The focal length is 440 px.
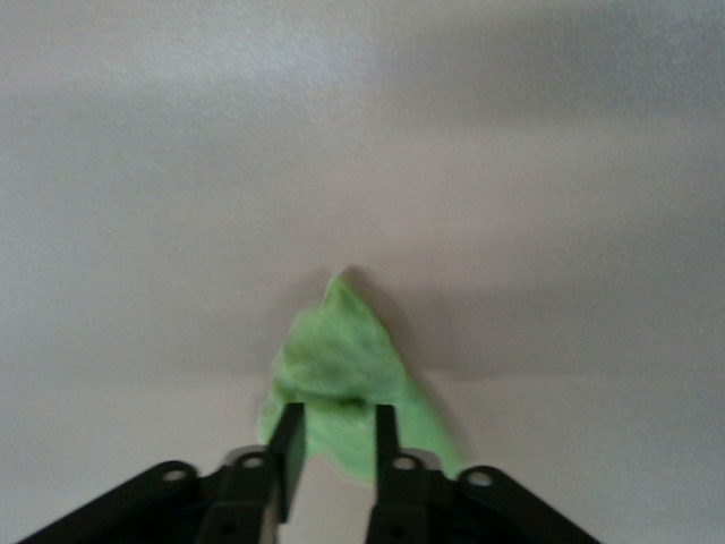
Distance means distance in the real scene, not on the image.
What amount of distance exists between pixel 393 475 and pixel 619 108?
0.430 feet

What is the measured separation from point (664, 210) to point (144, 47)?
0.191 m

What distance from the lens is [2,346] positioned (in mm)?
233

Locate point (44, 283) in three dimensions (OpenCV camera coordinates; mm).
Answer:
(-155, 3, 210)

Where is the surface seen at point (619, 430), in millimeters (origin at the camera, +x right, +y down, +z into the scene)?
(112, 68, 192)

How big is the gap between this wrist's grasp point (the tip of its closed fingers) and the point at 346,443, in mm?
30

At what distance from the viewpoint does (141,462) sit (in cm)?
25.7

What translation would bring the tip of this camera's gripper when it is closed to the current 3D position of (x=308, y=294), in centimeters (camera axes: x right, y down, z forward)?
(-1.4, -5.5, 2.2)

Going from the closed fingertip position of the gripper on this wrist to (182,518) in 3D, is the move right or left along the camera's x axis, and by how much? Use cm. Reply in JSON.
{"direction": "left", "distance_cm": 3.4}

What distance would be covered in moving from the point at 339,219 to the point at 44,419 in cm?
22.3

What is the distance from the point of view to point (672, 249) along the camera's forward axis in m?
0.155

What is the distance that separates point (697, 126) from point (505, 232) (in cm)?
6.6

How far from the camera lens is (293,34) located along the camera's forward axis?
5.71 inches

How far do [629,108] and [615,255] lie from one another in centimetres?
5.1

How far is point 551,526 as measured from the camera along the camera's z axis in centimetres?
9.3

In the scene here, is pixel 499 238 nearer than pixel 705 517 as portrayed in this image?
Yes

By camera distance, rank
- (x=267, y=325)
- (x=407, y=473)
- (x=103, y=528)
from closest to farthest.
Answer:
(x=103, y=528)
(x=407, y=473)
(x=267, y=325)

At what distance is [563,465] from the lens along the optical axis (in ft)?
0.676

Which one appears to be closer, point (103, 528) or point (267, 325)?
point (103, 528)

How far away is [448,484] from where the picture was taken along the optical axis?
0.381ft

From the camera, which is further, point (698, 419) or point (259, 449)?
point (698, 419)

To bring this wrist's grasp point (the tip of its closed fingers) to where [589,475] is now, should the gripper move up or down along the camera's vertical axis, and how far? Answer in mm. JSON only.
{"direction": "down", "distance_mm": 32}

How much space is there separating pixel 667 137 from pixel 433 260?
0.285ft

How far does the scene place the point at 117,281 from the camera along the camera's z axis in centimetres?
20.2

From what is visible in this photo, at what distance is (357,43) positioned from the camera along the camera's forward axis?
5.64 inches

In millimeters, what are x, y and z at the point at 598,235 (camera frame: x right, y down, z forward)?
(84, -15, 157)

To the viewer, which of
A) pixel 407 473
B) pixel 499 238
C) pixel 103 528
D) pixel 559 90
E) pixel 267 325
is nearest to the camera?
pixel 103 528
